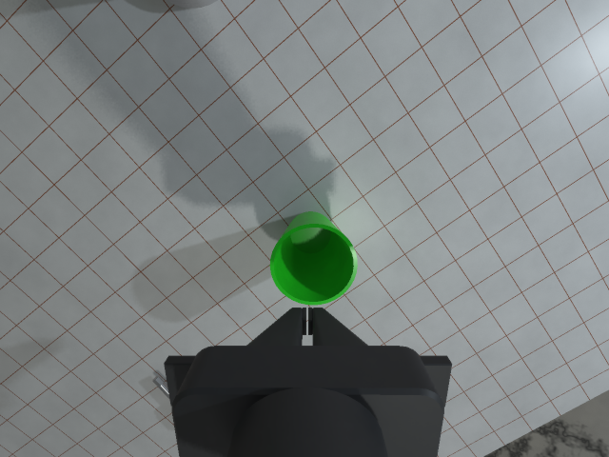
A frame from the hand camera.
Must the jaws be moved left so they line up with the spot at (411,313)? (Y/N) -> N.
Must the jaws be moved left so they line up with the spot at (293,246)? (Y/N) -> Y.
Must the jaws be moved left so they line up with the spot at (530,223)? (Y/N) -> N.
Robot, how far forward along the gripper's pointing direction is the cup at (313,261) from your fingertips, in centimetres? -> Roughly 12.2 centimetres.
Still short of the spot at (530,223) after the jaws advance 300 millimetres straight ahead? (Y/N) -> N.
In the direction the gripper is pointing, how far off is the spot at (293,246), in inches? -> Roughly 5.4 inches.
